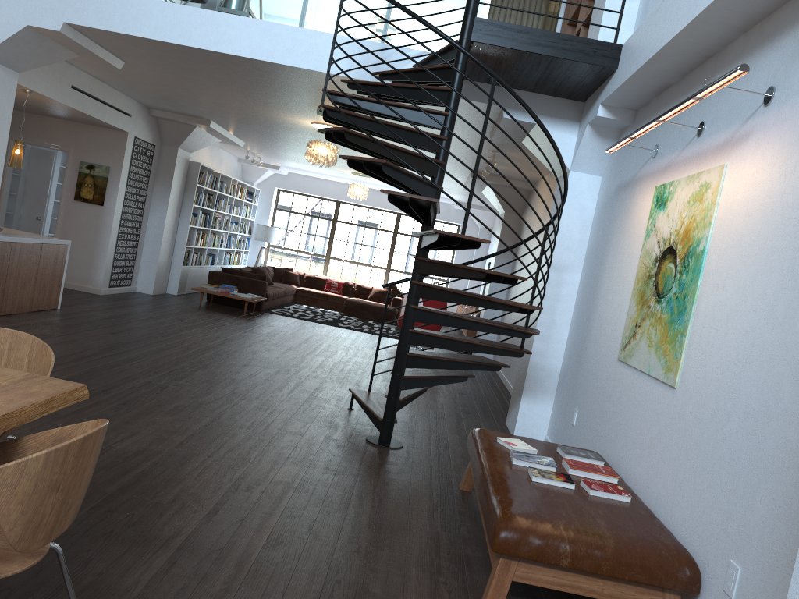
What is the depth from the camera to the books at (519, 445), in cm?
424.5
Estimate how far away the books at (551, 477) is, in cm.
365.9
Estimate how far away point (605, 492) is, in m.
3.608
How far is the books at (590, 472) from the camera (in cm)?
395.6
